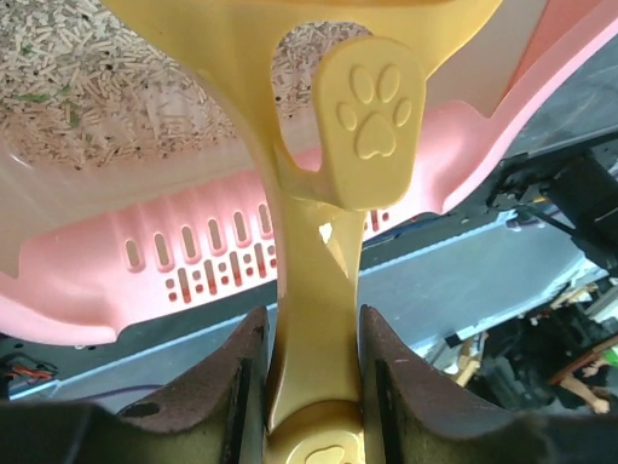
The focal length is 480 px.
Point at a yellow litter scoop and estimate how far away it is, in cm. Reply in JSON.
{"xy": [219, 18], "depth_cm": 8.7}
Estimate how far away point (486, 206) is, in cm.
52.9
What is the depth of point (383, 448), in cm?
7.8
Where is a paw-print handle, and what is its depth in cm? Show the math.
Position in the image: (369, 82)
Endpoints: (369, 36), (369, 208)
Size in the image = 208 − 36 = 172 px
True size ≈ 3.2 cm
Distance = focal length × true size / size in the image = 480 × 3.2 / 172 = 8.9 cm
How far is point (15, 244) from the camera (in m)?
0.170
